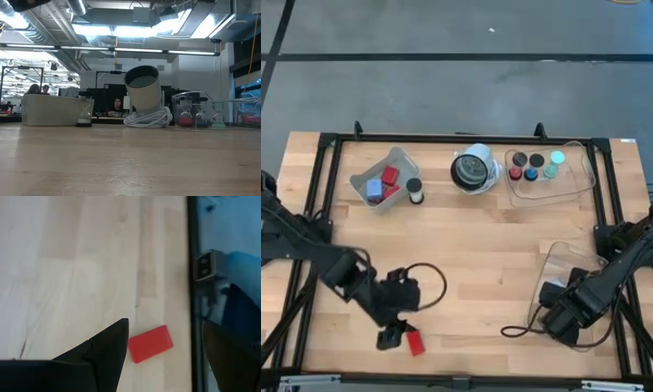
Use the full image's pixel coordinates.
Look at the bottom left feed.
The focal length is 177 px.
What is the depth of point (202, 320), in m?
0.300
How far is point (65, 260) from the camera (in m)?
0.246
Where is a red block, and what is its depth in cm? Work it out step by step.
Pixel: (150, 343)
Edges: (129, 352), (171, 336)
Apparent size = sqrt((171 - 129)^2 + (352 - 336)^2) = 45 px
Physical size ≈ 6.3 cm
Depth = focal length * physical size / apparent size = 177 * 6.3 / 45 = 24.8 cm
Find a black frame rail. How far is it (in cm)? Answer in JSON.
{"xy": [191, 250], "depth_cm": 32.2}
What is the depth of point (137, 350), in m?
0.236
